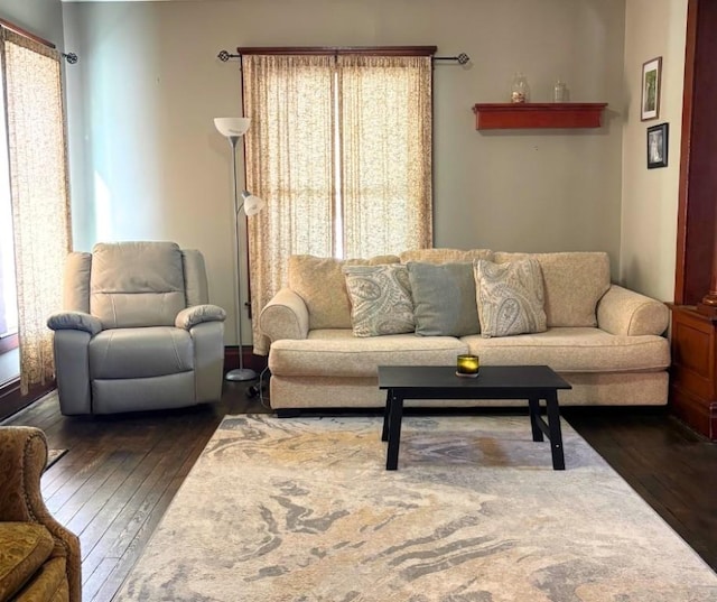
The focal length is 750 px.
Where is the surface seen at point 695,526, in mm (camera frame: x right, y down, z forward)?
(1248, 835, 2779)

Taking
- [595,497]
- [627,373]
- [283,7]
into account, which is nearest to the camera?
[595,497]

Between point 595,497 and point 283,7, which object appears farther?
point 283,7

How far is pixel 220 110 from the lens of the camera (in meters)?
5.25

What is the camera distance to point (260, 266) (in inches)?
207

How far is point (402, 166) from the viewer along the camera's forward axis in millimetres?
5207

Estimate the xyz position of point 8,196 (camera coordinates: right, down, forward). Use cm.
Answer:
(-210, -62, 449)

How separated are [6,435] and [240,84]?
149 inches

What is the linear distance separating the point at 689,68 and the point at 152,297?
11.2 feet

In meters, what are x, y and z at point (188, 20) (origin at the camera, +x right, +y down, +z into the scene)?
(-1.17, -1.93, 5.18)

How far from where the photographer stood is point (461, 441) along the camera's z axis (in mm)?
3764

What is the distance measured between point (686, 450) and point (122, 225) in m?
3.88

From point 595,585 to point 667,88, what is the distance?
125 inches

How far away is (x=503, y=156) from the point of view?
17.3ft

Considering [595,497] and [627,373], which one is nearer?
[595,497]

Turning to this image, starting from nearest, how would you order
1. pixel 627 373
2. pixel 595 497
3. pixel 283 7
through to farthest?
pixel 595 497
pixel 627 373
pixel 283 7

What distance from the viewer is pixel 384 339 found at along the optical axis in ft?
14.1

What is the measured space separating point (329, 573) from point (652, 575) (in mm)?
1036

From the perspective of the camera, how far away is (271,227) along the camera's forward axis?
5.25 m

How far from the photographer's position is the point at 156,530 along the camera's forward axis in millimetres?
2771

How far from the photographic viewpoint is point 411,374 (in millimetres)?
3547

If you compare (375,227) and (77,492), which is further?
(375,227)

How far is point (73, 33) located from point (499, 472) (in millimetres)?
4119
